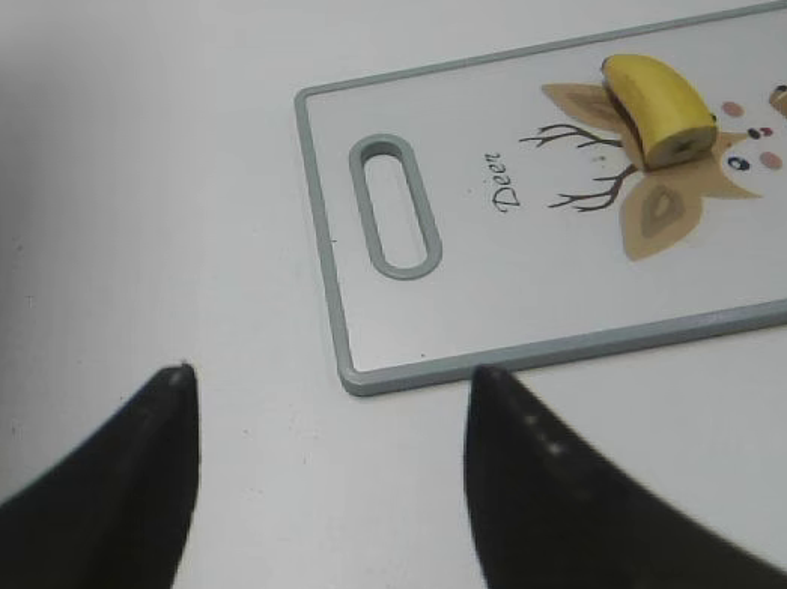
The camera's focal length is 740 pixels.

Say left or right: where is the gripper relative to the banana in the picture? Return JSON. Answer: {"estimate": "left"}
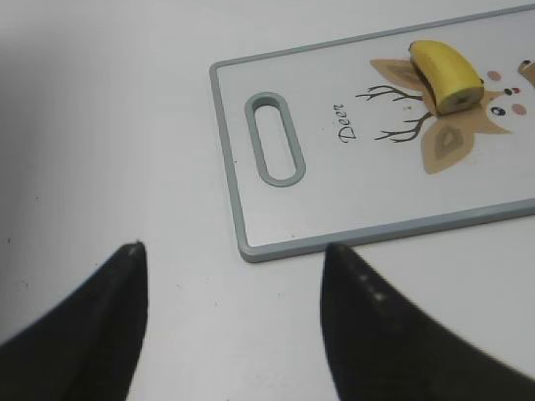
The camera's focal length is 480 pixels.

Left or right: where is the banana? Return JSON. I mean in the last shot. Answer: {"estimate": "right"}
